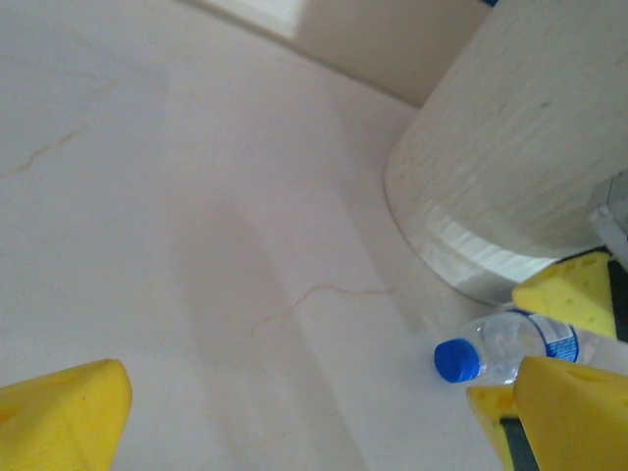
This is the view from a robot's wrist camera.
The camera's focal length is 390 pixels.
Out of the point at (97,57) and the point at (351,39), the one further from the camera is the point at (351,39).
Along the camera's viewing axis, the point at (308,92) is 42.2 cm out.
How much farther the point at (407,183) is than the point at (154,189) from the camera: 7.2 cm.
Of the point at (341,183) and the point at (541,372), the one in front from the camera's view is the point at (541,372).
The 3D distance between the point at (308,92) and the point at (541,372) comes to 39.1 cm.
